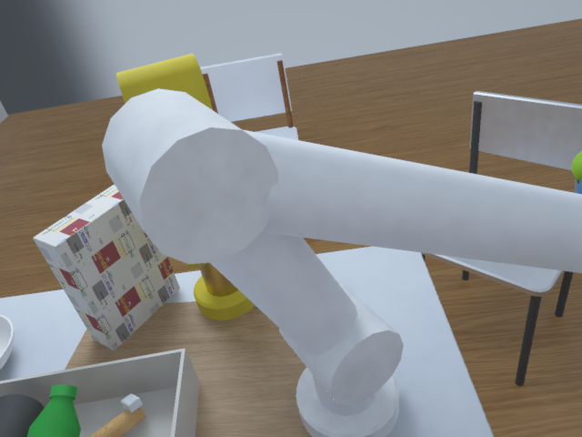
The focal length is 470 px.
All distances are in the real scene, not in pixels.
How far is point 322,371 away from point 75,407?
1.346 feet

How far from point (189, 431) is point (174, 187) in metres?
0.426

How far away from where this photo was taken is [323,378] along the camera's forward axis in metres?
0.499

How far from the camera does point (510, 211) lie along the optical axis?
1.311 feet

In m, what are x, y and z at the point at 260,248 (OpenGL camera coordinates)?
(-0.024, -0.024, -0.379)

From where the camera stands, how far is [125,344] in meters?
0.777

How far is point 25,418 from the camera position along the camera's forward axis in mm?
607

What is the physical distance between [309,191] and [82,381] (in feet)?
1.659

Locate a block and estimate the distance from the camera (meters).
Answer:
(131, 402), 0.627 meters

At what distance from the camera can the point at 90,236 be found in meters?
0.687

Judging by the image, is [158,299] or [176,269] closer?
[158,299]

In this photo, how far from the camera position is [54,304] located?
2.933 feet

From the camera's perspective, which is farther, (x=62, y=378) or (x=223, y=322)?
(x=223, y=322)

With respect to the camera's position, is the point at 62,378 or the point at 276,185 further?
the point at 62,378

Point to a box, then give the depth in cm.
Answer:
(107,267), 72.4 cm

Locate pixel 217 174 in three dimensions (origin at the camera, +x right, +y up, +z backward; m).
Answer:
(-0.048, 0.029, -0.311)

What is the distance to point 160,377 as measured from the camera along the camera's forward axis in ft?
2.211

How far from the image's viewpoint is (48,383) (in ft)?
2.167

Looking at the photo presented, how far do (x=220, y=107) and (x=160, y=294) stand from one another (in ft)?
5.914
